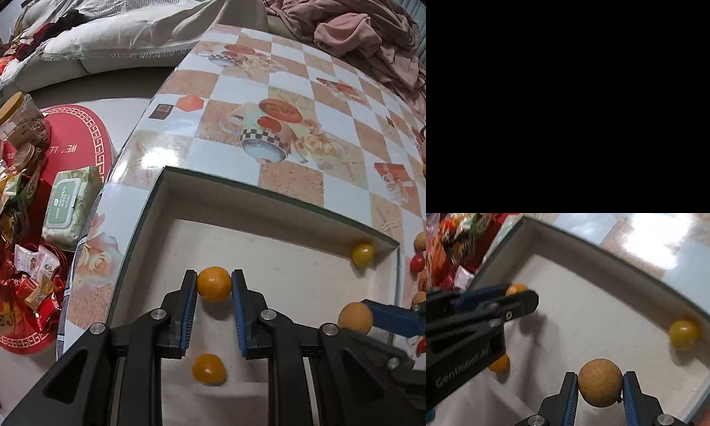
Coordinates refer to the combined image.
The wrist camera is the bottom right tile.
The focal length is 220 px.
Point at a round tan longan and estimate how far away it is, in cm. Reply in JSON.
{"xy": [600, 382], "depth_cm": 10.6}
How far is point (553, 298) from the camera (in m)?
0.187
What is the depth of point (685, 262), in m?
0.163
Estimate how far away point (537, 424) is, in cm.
7.1
